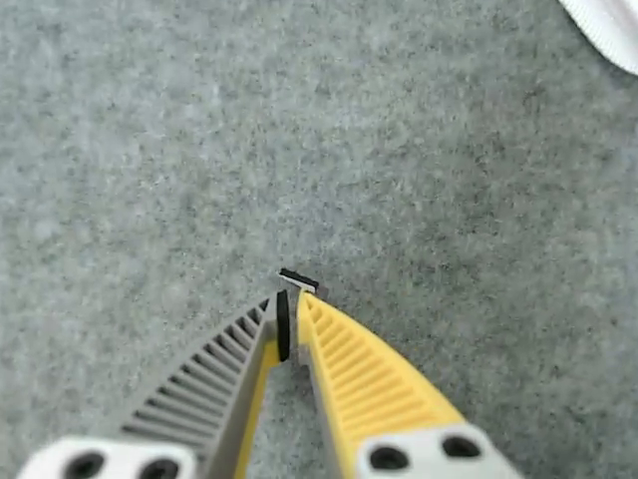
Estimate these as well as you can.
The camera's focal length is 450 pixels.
[request] How far back from the lens is the point at column 543, row 147? I need it in millimetres.
[reply] 140
[request] Depth reading at the point at column 293, row 303? I need it in millimetres.
[reply] 135
[request] Report the depth value at the point at column 532, row 369. I need it in millimetres.
[reply] 134
[request] What's the length of the vector from the point at column 18, row 122 to the point at column 293, row 303? I need it in millimetres.
[reply] 98
[request] Work out how far the point at column 543, row 147 is from the point at column 294, row 74. I need it in millimetres.
[reply] 80
